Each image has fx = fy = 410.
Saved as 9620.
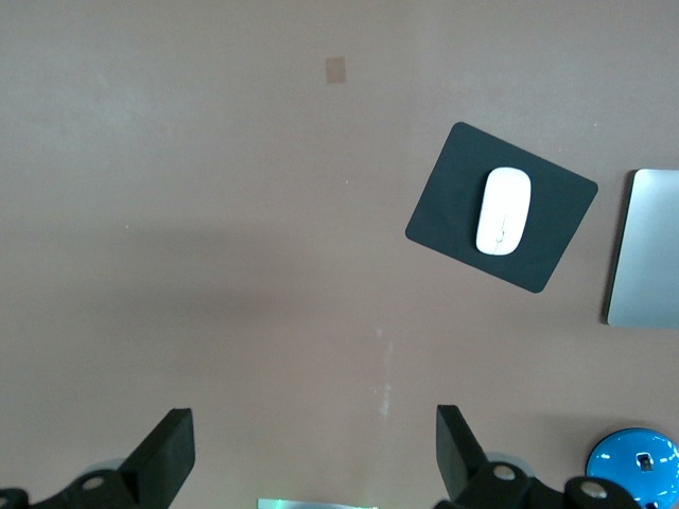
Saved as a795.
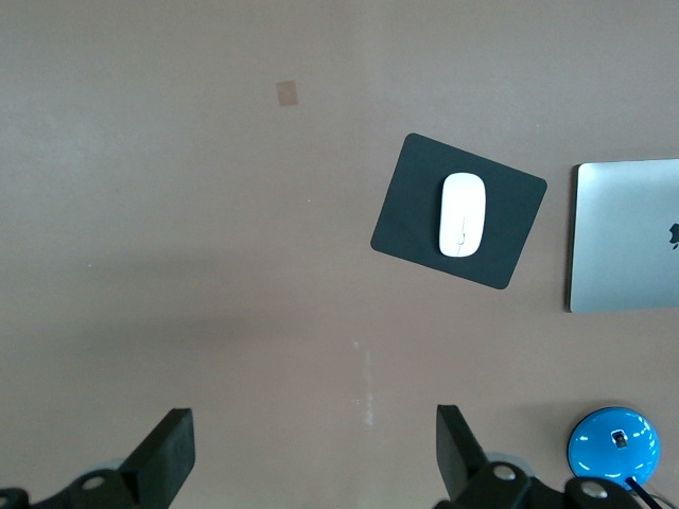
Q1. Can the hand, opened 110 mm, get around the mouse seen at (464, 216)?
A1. Yes.

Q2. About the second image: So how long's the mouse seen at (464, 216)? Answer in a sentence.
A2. Along its longest axis, the mouse seen at (464, 216) measures 112 mm.

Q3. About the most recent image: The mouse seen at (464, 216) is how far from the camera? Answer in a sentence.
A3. Measured from the camera, the mouse seen at (464, 216) is 550 mm away.

